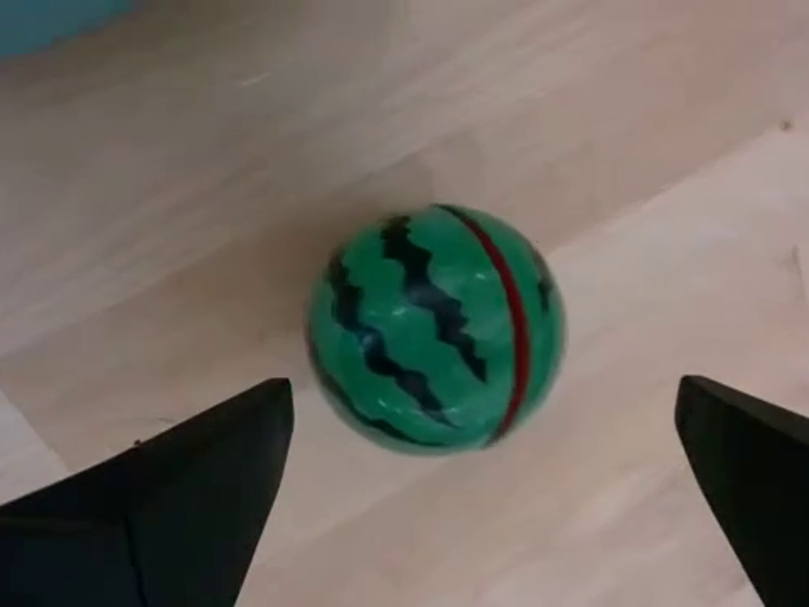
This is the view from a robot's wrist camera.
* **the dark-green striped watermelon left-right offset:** left 1 cm
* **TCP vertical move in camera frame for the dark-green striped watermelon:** up
